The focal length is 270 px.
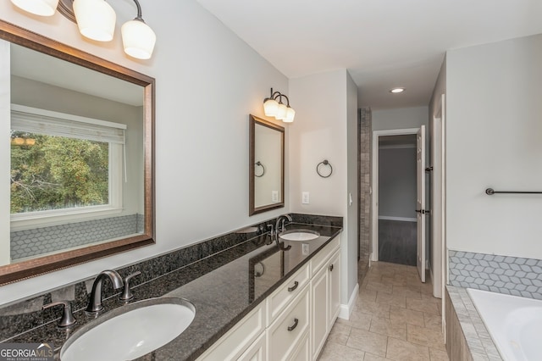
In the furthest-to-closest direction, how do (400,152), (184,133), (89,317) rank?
(400,152), (184,133), (89,317)

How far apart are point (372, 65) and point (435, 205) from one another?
1745 mm

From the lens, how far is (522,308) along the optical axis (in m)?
1.79

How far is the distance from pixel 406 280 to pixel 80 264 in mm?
3610

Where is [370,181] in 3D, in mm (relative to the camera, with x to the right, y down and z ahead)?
(1538, 20, 4125)

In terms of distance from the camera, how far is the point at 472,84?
211 cm

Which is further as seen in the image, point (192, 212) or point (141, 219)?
point (192, 212)

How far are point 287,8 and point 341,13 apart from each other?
343mm

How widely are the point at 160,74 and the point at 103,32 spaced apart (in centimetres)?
37

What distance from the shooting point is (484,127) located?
2.07 metres

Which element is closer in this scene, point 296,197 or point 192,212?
point 192,212

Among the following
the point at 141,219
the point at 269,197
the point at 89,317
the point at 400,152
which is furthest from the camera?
the point at 400,152

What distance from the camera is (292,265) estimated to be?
1.54 m

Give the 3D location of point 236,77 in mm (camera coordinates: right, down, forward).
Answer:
(-253, -758, 1967)

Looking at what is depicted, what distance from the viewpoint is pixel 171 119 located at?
143 centimetres

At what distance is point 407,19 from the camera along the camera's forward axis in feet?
5.68

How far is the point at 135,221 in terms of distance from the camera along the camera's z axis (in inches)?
49.6

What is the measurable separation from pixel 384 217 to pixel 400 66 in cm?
649

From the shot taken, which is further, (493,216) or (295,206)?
(295,206)

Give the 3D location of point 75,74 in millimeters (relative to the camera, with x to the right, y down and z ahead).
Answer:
(-763, -412, 1043)

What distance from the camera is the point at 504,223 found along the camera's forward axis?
2.01m

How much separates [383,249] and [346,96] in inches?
137

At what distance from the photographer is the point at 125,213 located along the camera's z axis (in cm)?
123
